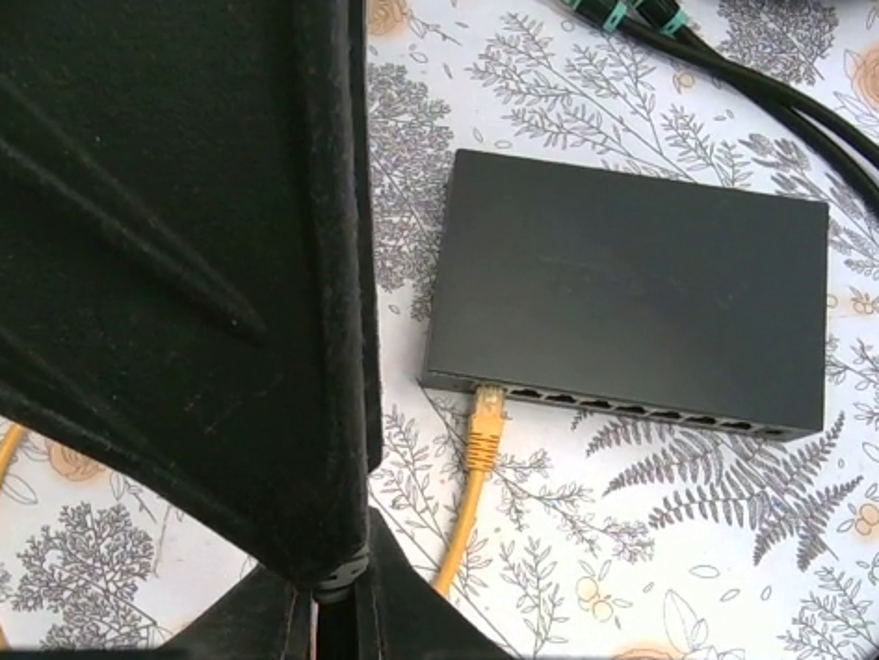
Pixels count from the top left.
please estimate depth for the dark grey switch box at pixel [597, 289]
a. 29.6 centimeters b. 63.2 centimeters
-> a
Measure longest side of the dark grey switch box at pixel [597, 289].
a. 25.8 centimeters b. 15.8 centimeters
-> b
